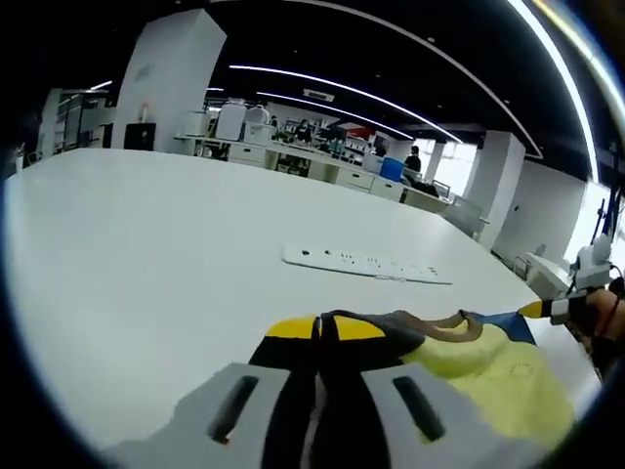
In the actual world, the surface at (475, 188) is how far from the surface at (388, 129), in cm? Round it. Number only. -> 320
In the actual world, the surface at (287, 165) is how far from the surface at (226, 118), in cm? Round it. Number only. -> 280
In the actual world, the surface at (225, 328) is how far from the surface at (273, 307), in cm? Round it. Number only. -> 5
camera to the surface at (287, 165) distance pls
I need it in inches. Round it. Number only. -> 177
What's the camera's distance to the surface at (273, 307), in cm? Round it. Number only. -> 18
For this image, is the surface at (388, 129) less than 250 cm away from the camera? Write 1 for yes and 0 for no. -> 0
